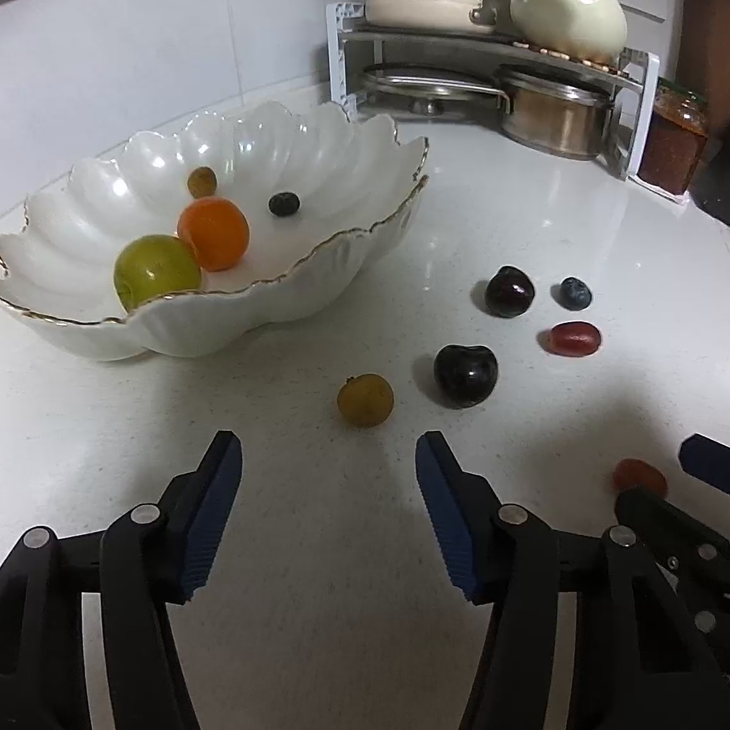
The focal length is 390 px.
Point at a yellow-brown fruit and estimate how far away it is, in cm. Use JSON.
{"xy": [365, 400], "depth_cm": 15.6}
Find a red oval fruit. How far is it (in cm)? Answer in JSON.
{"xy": [574, 339], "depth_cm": 17.5}
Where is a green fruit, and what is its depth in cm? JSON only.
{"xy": [157, 271], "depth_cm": 17.8}
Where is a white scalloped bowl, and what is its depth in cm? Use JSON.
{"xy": [333, 281], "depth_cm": 16.8}
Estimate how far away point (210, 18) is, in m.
0.31
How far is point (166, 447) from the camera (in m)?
0.16
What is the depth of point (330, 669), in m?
0.10
